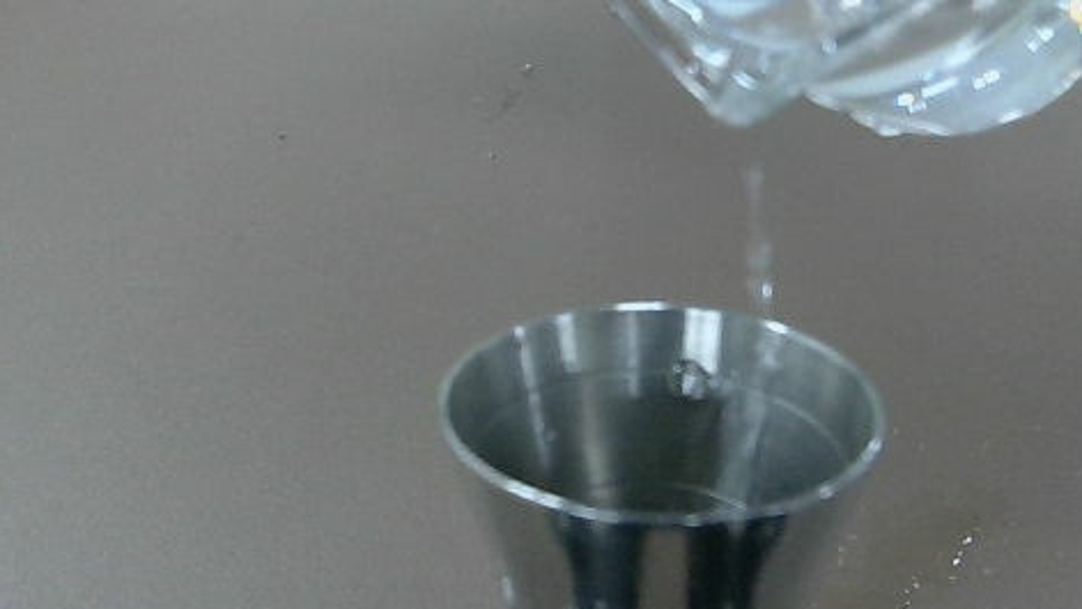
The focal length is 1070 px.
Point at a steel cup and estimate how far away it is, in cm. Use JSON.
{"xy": [662, 518], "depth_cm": 9.5}
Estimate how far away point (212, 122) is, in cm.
47.5
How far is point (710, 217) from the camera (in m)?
0.409
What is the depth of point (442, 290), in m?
0.387
